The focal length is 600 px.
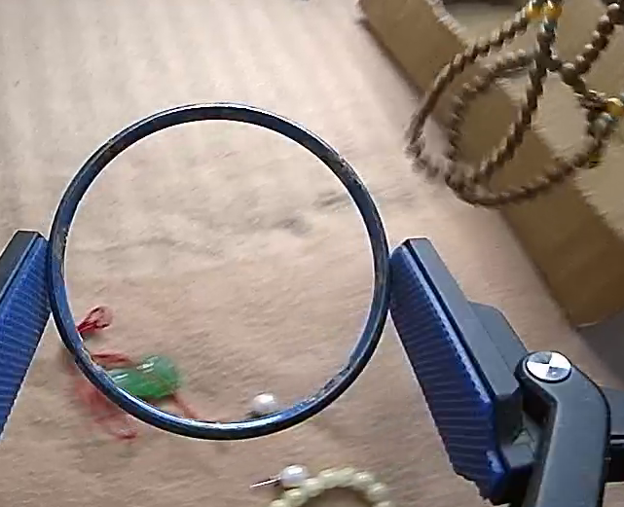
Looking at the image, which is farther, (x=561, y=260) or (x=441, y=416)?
(x=561, y=260)

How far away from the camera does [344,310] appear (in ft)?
0.885

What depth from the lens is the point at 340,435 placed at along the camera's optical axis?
0.241m

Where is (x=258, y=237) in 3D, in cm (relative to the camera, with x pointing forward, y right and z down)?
(27.3, -2.4, -0.7)

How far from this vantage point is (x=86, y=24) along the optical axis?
0.988ft

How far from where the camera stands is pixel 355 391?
0.253 metres

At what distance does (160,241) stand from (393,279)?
0.156m

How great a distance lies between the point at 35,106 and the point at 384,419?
0.218m

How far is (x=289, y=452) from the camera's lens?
0.759 feet

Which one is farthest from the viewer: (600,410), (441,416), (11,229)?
(11,229)

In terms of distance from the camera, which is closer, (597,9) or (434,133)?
(434,133)

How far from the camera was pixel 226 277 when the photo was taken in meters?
0.258

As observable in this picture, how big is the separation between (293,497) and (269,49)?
248mm

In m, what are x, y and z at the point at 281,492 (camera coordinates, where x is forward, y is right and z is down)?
(0.223, -0.008, 0.095)

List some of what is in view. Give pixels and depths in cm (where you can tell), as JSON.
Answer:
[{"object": "dark thin bangle", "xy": [216, 112]}, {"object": "open cardboard box", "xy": [586, 256], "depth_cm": 28.1}, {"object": "necklace", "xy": [537, 61]}]

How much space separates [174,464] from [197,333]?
0.184ft

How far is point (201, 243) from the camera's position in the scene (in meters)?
0.262

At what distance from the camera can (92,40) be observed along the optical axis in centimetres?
29.8
